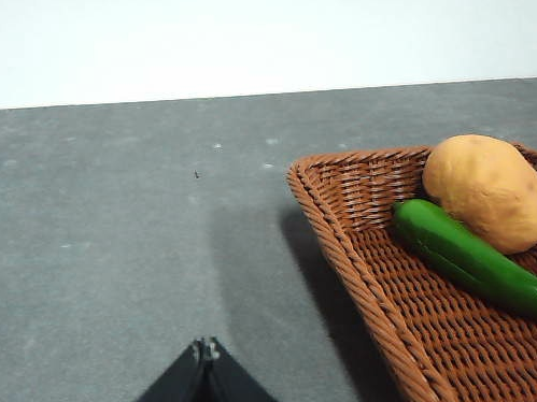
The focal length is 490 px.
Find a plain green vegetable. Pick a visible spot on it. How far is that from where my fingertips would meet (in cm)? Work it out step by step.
Where the fingertips would meet: at (209, 373), depth ~ 12.3 cm
Plain green vegetable: at (466, 256), depth ~ 30.5 cm
Forward = object depth - fingertip depth = 30.5 - 12.3 = 18.2 cm
Right of the fingertips ~ 16.1 cm
Down from the fingertips ~ -3.0 cm
Distance = sqrt(forward**2 + right**2 + down**2) = sqrt(18.2**2 + 16.1**2 + (-3.0)**2) = 24.5 cm
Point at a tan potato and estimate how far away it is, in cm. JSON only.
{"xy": [488, 190], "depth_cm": 31.7}
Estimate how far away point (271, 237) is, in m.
0.40
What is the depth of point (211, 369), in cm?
11.0
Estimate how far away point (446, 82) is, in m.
0.76
